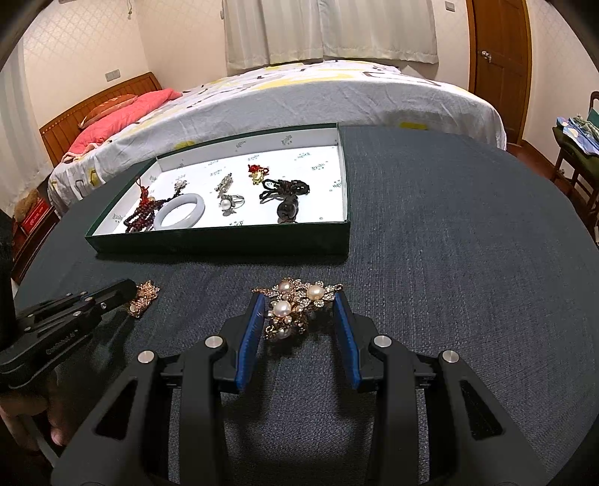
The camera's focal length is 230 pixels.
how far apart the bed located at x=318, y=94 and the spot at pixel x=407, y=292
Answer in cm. 45.4 centimeters
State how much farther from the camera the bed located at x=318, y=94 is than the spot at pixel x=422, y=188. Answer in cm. 19.6 centimeters
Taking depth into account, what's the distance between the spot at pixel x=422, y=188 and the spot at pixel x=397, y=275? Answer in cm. 13.0 centimeters
